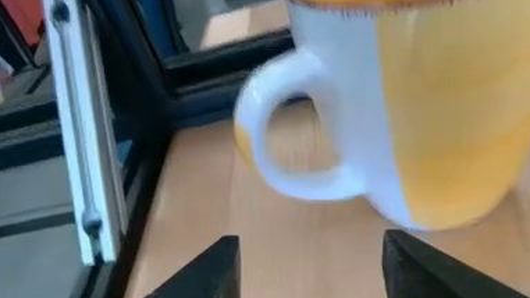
If this photo were rotated 180 degrees, which side of the mug would the white handle be on: left or right?
A: right B: left
A
The arm nudges the white handle directly toward the mug. In which image direction does the white handle move, left or right?
A: right B: left
A
If a horizontal line swept up the image from its bottom edge, which would it touch first, the mug or the white handle?
A: the white handle B: the mug
A
